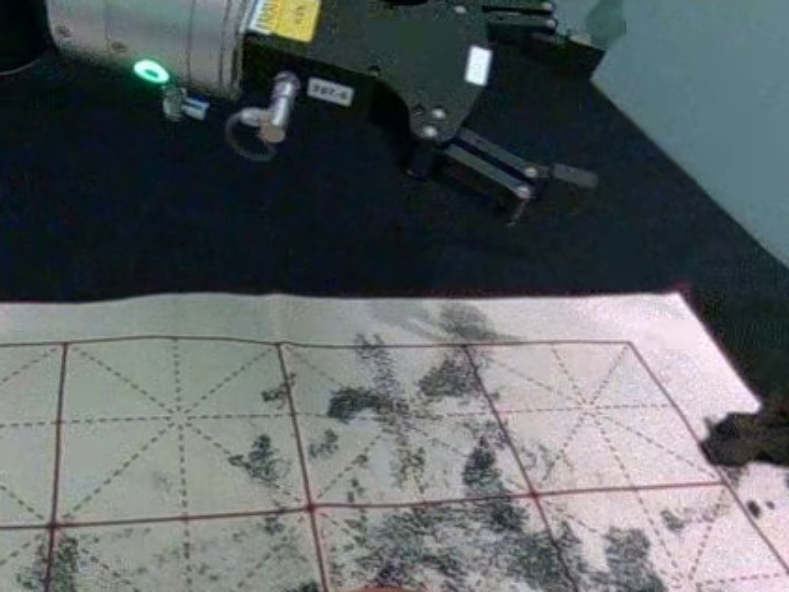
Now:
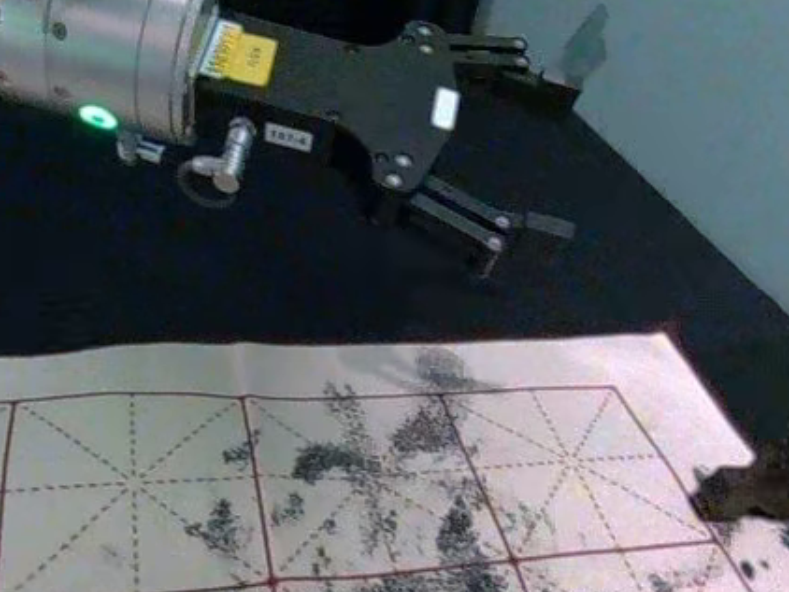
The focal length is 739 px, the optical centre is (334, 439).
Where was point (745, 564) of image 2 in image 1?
[751, 504]
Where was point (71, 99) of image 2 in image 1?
[128, 54]
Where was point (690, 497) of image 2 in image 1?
[701, 443]
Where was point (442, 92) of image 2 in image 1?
[475, 50]
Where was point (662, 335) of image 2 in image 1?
[677, 295]
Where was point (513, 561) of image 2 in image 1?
[533, 495]
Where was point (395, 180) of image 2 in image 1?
[431, 131]
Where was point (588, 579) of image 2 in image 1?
[604, 513]
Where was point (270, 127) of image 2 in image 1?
[313, 82]
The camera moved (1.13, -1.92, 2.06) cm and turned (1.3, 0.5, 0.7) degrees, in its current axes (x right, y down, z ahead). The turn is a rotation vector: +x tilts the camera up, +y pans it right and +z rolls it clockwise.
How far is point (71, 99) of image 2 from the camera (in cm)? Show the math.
In image 1: (128, 54)
Lens distortion: small
With the camera's turn undone = (128, 54) rotated by (-1.3, -0.5, -0.7) degrees = (119, 77)
Disparity in x = 119 - 71 = 48 px
Pixels from centre = 119 - 334 = -215 px
Depth = (focal length · move right - pixels from centre · move ahead) / disparity = (739 · 1.13 - (-215) · 2.06) / 48 = (835.07 - (-442.9)) / 48 = 1277.97 / 48 = 26.6 cm
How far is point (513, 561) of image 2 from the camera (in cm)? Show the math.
In image 1: (533, 495)
Lens distortion: small
With the camera's turn undone = (533, 495) rotated by (-1.3, -0.5, -0.7) degrees = (527, 509)
Disparity in y = 509 - 561 = -52 px
Pixels from centre = 509 - 439 = 70 px
Depth = (focal length · move down - pixels from centre · move ahead) / disparity = (739 · (-1.92) - 70 · 2.06) / (-52) = (-1418.88 - 144.2) / (-52) = -1563.08 / (-52) = 30.1 cm
